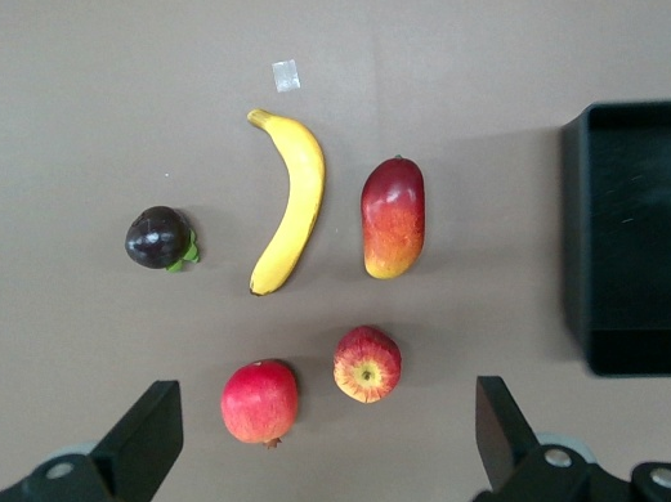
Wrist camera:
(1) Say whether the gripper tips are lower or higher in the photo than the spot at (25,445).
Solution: higher
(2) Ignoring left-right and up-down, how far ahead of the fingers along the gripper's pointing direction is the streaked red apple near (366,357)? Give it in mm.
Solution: approx. 308 mm
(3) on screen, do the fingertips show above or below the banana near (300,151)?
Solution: below
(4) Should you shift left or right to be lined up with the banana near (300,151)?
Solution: left
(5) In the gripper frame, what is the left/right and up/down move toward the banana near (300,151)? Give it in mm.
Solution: 52 mm to the left / 82 mm up
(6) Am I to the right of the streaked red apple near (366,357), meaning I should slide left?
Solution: no
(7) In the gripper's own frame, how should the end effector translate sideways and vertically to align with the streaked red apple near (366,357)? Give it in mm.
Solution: 13 mm to the right / 116 mm down
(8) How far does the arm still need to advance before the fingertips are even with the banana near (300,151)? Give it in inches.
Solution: approx. 13.3 in
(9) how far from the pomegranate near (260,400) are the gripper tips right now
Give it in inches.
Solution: approx. 14.0 in
